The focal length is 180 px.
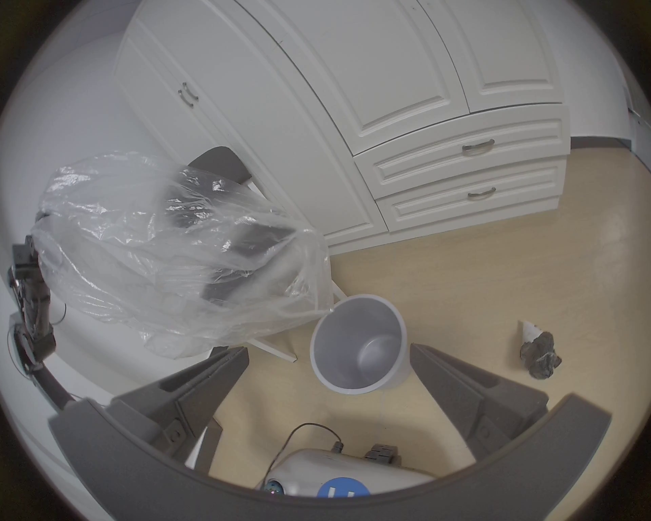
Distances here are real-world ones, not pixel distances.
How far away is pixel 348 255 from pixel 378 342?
505mm

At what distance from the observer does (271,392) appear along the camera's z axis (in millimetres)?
629

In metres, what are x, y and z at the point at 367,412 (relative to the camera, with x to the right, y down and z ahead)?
(0.126, 0.450, 0.414)

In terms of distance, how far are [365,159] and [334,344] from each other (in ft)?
1.919

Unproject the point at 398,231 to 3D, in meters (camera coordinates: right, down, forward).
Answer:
(0.329, -0.132, 0.750)

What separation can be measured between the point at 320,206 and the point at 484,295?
70.4 cm

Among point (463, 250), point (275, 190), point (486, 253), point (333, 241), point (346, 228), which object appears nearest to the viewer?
point (486, 253)

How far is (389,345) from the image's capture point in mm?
510

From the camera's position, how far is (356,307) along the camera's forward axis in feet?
1.479

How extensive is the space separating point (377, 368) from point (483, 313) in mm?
369

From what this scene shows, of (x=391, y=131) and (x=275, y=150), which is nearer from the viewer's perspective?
(x=391, y=131)

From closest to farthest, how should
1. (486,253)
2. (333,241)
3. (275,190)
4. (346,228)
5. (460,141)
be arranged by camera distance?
(460,141) < (486,253) < (275,190) < (346,228) < (333,241)

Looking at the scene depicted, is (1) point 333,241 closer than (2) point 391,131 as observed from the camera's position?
No

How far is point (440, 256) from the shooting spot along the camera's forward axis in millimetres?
618

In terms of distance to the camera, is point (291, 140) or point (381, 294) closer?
point (291, 140)

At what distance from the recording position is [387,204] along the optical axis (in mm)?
651

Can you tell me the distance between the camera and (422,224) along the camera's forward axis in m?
0.682

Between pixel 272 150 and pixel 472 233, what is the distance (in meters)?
0.859

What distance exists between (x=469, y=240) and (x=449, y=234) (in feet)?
0.296

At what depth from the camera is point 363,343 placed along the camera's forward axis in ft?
1.789

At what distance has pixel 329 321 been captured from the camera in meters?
0.450

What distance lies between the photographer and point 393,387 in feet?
1.410

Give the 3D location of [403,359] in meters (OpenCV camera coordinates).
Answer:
(0.145, 0.182, 0.285)
